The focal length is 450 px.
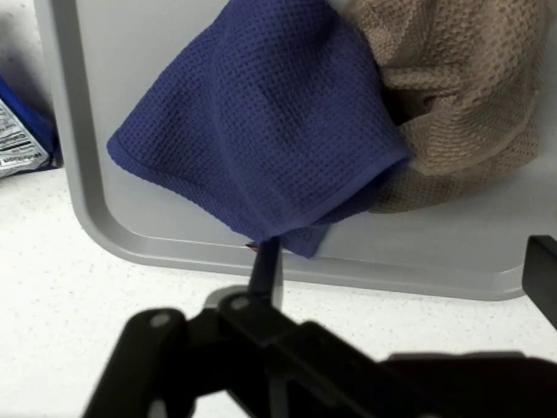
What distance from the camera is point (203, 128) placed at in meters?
0.317

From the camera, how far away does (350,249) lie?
1.306 feet

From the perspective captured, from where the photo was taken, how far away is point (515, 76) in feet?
0.817

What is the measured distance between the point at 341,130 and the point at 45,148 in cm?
22.5

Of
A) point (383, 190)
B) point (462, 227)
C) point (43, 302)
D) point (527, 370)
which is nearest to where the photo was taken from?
point (527, 370)

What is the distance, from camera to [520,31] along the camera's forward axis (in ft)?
0.755

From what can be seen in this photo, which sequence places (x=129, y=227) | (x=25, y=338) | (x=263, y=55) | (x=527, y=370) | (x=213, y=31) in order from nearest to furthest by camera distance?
(x=527, y=370), (x=263, y=55), (x=213, y=31), (x=129, y=227), (x=25, y=338)

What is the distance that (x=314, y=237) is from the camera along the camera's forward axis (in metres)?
0.374

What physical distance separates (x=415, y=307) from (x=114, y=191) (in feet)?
0.961

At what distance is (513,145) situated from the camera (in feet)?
1.007

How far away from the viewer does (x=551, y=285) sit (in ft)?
0.436

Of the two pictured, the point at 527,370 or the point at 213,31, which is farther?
the point at 213,31

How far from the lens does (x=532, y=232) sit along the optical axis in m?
0.370

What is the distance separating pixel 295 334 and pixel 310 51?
21.5 cm

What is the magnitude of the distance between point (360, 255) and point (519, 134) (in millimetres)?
166

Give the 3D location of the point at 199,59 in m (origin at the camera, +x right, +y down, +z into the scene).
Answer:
(-0.050, -0.097, 0.296)

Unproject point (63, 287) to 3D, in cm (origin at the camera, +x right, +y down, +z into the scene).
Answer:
(-20.5, 7.5, 45.7)

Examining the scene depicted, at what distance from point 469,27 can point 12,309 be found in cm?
48.5

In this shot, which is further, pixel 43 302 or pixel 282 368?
pixel 43 302

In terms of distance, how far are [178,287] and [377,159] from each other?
0.842 ft

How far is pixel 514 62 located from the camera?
0.786ft

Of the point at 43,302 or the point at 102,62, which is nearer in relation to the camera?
the point at 102,62

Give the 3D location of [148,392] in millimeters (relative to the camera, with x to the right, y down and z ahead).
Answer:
(-24, 34, 86)
